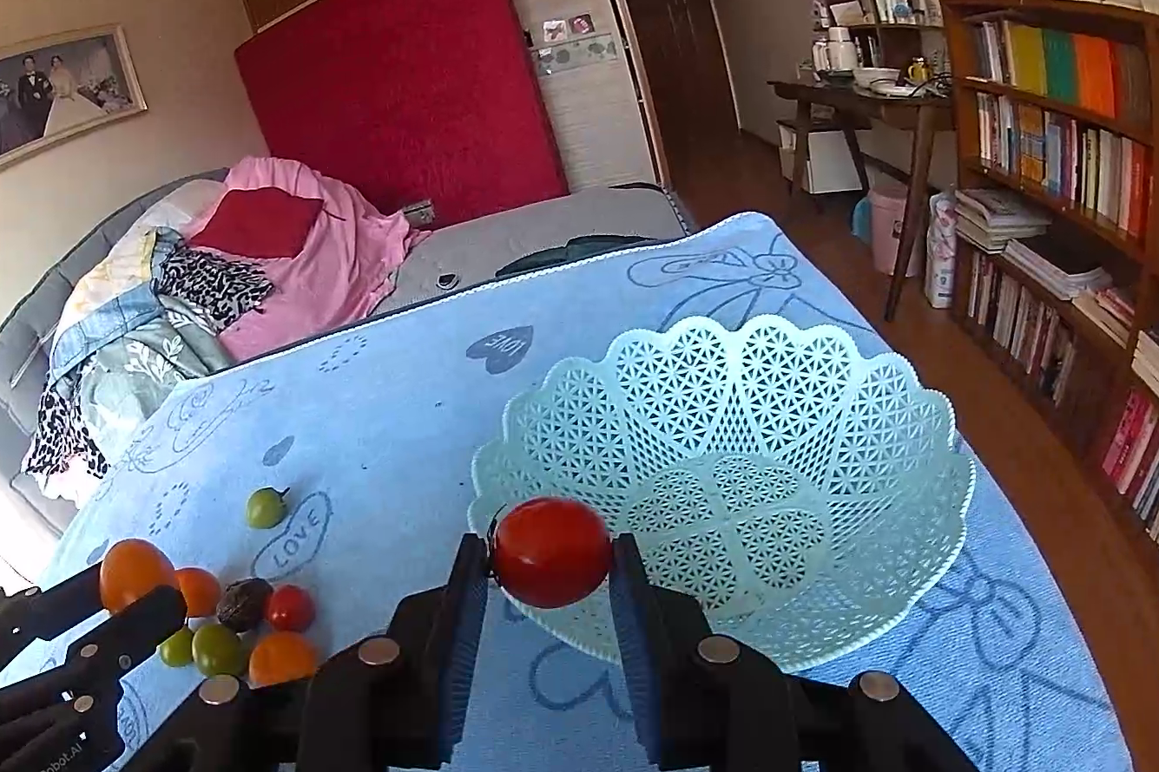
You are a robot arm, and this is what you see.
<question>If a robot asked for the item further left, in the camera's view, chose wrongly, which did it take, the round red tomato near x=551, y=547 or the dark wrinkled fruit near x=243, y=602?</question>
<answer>The round red tomato.</answer>
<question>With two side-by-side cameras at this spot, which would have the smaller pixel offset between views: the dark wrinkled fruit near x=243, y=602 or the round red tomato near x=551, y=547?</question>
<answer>The dark wrinkled fruit.</answer>
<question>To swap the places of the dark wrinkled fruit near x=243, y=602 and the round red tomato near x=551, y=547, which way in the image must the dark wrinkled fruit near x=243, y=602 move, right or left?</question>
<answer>Right.</answer>
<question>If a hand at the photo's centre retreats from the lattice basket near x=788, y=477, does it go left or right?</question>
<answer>Left.</answer>
